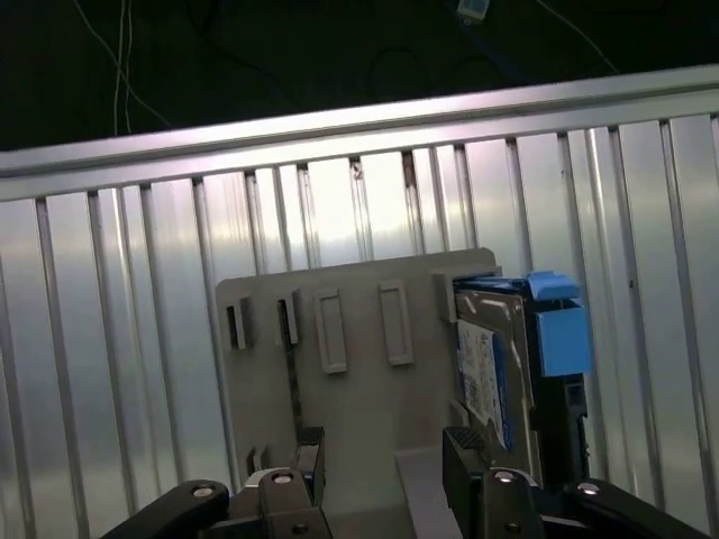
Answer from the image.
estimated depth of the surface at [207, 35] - 116.3 centimeters
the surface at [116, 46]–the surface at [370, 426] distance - 127.9 centimeters
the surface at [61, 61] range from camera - 116.6 centimeters
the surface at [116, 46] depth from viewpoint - 116.7 centimeters
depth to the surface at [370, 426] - 32.5 centimeters
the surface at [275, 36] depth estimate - 115.9 centimeters
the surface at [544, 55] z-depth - 115.8 centimeters
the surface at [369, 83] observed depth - 115.7 centimeters
